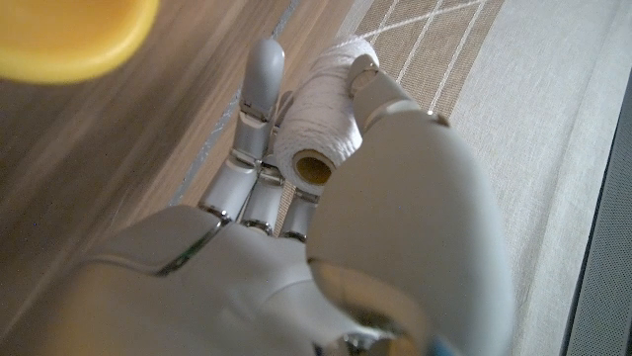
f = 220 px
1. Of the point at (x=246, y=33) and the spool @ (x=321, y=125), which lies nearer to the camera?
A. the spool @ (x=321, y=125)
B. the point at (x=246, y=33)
A
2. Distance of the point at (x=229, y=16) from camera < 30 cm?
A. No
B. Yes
B
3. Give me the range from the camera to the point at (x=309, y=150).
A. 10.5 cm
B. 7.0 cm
A
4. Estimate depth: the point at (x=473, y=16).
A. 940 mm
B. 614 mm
B
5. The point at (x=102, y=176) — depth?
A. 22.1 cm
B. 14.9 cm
B
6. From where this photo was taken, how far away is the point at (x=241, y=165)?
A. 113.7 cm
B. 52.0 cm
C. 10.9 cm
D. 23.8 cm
C
